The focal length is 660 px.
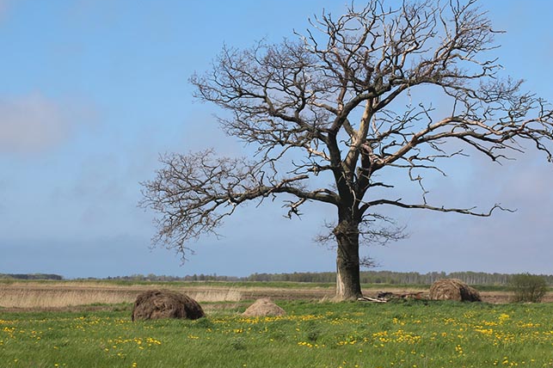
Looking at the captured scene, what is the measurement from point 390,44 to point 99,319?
19.4 m

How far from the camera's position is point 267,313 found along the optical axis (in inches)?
1111

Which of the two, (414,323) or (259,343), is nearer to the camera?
(259,343)

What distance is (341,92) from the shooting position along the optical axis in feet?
118

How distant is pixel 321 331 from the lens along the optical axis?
19090mm

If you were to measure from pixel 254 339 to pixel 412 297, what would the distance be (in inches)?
891

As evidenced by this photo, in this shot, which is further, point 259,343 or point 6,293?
point 6,293

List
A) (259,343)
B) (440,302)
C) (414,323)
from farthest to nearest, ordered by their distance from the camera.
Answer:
(440,302)
(414,323)
(259,343)

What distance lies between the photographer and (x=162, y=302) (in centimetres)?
2442

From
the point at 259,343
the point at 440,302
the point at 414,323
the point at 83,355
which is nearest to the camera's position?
the point at 83,355

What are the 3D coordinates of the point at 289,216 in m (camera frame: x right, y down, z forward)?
(0.69, 1.70, 34.74)

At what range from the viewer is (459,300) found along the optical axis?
36.8 metres

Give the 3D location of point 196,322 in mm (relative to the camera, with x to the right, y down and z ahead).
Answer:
(-2604, 4503, 21554)

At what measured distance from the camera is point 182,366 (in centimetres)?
1342

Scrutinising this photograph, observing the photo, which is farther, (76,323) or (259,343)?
(76,323)

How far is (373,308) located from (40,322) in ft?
47.8

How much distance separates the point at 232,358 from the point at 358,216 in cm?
2203

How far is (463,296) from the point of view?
124 ft

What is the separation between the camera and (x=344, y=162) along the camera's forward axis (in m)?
35.4

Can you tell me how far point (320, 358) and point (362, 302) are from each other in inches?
797

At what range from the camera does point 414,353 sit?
15442 mm

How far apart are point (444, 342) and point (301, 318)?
8474 millimetres

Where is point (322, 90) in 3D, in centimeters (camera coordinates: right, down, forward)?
(242, -485, 3419)
